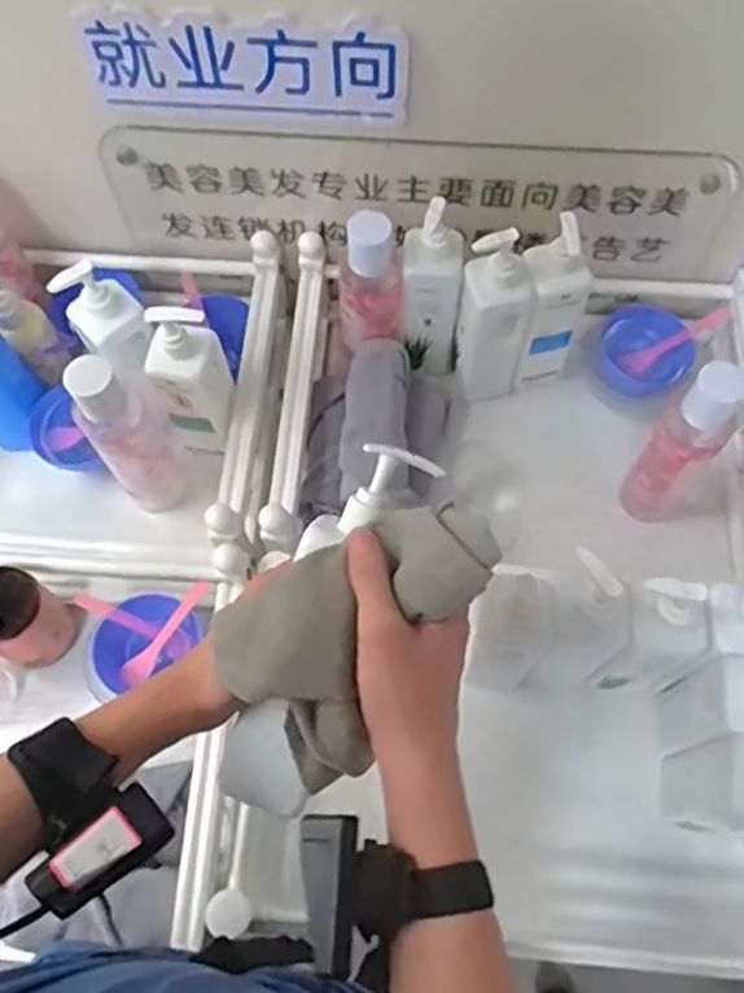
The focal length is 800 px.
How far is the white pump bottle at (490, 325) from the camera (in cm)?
81.2
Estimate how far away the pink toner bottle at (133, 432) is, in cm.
76.5
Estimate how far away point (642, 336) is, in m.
0.84
